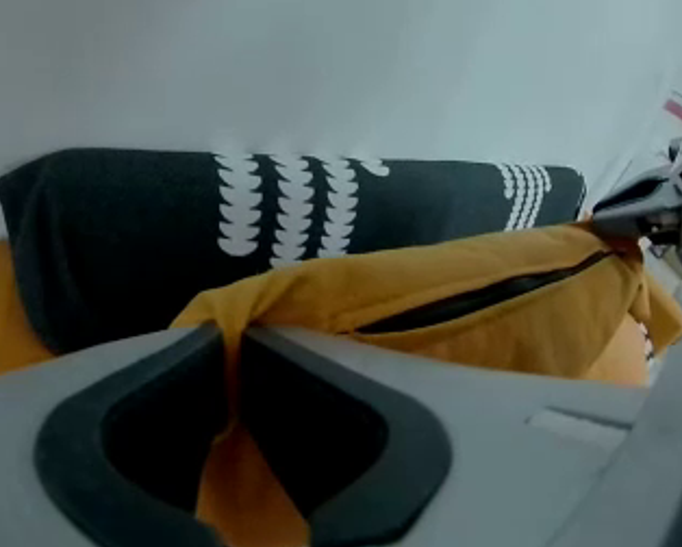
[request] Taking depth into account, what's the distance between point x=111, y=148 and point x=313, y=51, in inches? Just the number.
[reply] 9
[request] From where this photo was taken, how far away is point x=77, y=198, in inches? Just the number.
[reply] 9
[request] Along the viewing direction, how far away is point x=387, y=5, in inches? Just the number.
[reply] 11
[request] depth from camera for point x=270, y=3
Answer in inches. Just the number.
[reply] 9
